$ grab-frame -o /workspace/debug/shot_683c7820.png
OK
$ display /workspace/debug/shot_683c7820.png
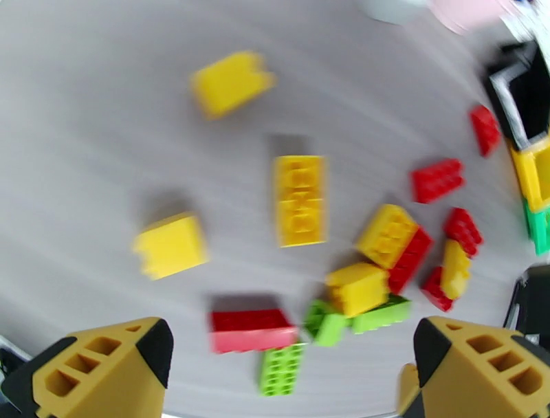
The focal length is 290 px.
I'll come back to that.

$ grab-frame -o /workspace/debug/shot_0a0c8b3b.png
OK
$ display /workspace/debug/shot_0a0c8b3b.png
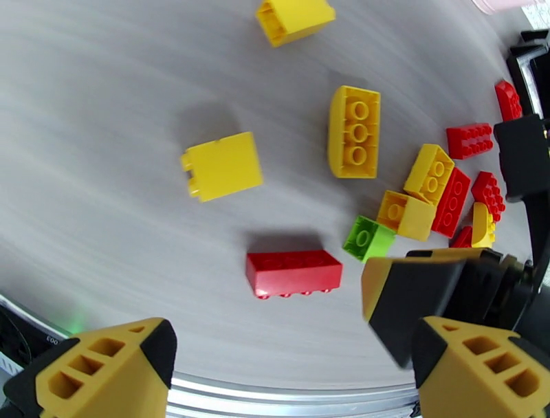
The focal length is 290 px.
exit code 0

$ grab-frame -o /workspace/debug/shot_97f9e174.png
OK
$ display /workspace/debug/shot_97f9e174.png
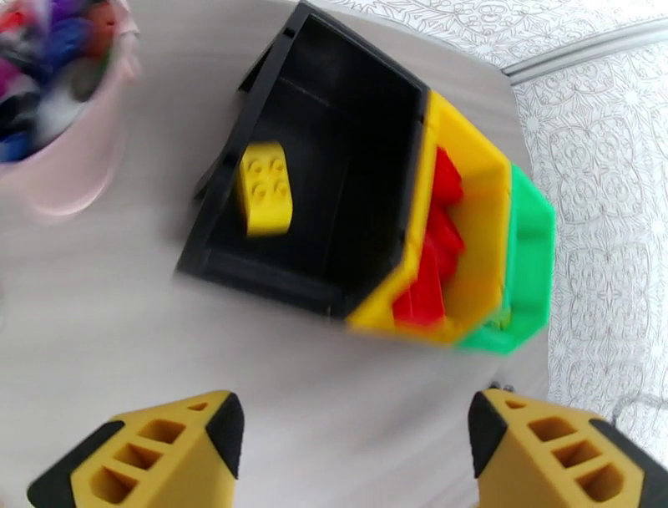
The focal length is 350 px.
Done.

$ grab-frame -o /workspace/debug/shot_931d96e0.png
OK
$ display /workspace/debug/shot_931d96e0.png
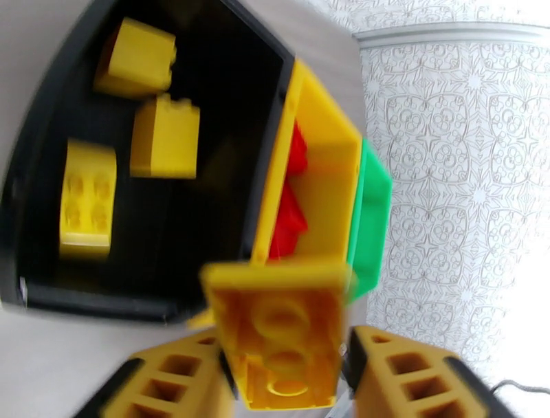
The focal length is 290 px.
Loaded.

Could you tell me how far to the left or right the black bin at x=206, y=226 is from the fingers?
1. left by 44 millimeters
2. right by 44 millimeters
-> 1.
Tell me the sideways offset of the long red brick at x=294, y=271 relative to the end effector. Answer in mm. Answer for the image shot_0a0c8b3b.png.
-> right by 5 millimeters
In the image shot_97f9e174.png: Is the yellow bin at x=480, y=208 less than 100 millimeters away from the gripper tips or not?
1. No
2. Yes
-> 1.
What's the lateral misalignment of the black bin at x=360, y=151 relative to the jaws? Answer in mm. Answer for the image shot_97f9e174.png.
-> right by 11 millimeters
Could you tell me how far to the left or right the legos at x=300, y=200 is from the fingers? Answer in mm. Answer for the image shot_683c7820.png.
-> right by 10 millimeters
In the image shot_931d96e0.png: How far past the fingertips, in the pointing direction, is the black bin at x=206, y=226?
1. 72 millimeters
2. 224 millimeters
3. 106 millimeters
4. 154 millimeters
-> 1.
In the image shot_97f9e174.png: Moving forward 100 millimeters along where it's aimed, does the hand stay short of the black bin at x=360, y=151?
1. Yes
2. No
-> 1.
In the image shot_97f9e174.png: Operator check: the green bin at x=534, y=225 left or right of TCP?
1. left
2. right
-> 2.
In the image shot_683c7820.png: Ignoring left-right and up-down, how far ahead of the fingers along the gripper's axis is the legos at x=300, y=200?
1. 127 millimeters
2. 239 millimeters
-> 1.
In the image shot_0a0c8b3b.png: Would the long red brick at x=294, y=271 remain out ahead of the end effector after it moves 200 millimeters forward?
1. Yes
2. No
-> 2.
